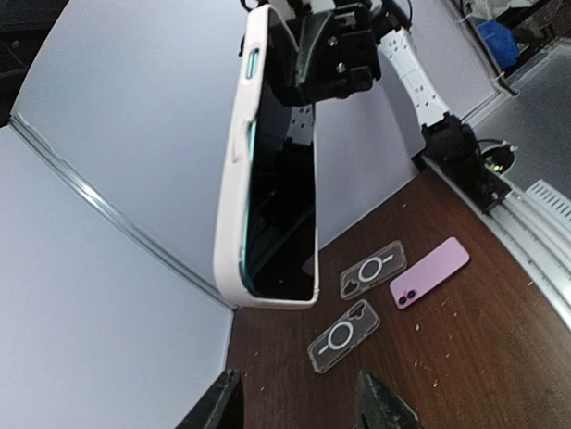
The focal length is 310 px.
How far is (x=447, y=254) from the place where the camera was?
470 millimetres

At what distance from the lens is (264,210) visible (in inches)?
4.44

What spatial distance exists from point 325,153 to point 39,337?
2.513 feet

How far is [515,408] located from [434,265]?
0.901ft

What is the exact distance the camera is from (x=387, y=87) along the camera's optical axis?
2.106 feet

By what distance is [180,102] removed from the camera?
687 millimetres

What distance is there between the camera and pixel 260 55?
0.400ft

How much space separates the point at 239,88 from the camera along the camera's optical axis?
118 millimetres

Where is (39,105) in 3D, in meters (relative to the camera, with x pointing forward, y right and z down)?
(0.681, -0.720, -0.323)

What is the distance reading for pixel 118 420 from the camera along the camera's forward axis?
481mm

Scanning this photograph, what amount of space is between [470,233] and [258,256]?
0.485 metres

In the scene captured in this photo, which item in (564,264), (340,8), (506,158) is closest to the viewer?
(340,8)

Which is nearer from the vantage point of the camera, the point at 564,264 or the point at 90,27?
the point at 564,264

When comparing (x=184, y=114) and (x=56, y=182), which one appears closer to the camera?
(x=184, y=114)

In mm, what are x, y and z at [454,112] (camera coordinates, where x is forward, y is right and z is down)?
(672, 420, -258)

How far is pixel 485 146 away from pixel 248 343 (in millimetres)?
733

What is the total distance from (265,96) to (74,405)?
2.161 ft

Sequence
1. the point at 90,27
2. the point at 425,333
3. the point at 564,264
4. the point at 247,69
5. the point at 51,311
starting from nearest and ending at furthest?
the point at 247,69 < the point at 564,264 < the point at 425,333 < the point at 51,311 < the point at 90,27

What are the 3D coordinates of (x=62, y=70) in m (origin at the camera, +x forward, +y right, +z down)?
(0.635, -0.603, -0.389)

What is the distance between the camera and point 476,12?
102.4cm

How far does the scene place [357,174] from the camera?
0.755 metres

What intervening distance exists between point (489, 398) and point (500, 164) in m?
0.426

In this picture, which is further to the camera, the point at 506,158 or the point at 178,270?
the point at 178,270
